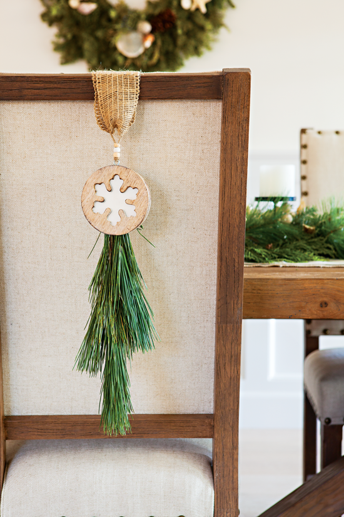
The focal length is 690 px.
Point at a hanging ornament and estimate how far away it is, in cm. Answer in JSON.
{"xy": [118, 259], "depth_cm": 119.7}
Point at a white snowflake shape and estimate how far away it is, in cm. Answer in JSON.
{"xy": [115, 200], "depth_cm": 117.3}
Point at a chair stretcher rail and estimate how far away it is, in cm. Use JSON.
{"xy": [94, 423], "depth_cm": 129.4}
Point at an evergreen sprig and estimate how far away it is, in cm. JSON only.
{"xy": [115, 329], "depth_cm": 121.0}
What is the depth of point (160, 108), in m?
1.187
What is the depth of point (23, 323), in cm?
127.2
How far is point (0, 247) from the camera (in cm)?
124.7
